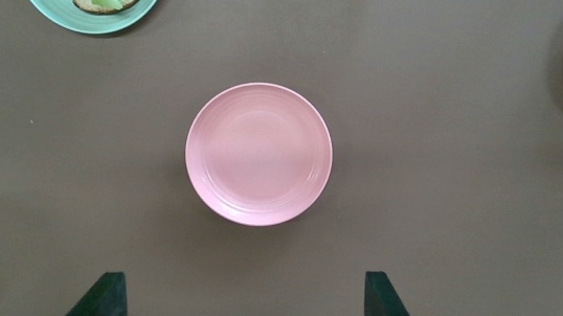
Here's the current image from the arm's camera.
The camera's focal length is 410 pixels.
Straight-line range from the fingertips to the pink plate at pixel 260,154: 16 in.
